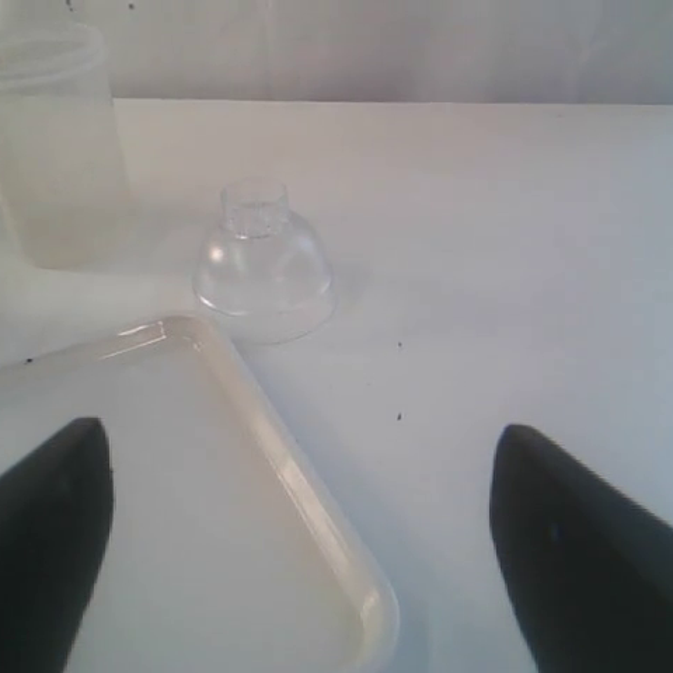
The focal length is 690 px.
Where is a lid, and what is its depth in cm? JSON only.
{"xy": [262, 265], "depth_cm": 39.9}
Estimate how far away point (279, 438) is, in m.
0.331
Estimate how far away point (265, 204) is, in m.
0.413
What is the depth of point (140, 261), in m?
0.489
